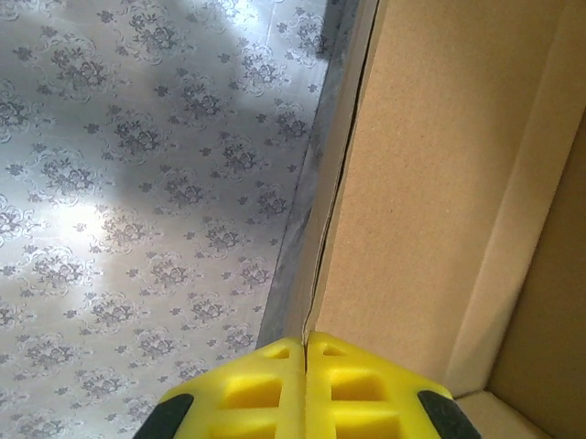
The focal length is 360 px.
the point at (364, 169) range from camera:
17.2 centimeters
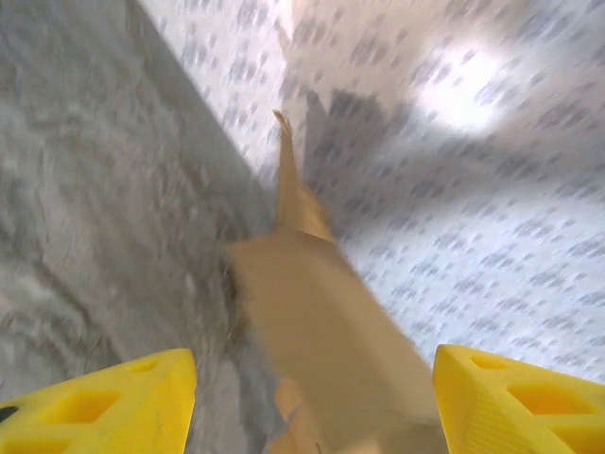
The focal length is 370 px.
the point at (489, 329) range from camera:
76.1 centimeters
